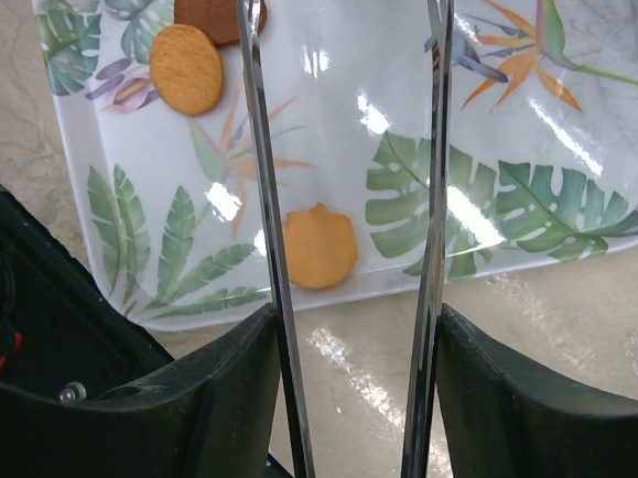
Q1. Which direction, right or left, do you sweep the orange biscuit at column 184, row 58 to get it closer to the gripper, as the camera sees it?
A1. right

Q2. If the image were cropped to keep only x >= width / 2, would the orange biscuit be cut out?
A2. yes

